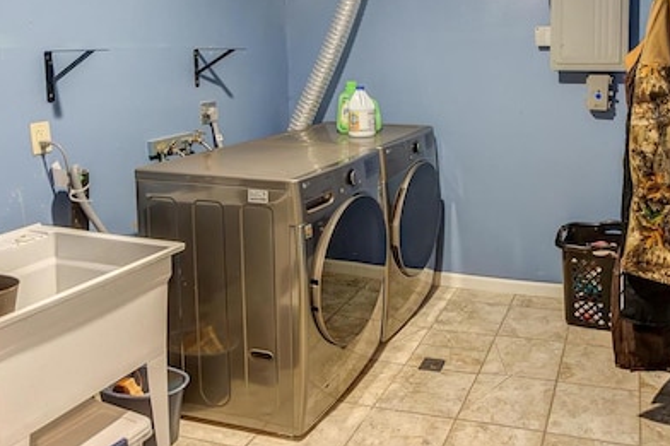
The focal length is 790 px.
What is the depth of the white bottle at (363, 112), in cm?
352.3
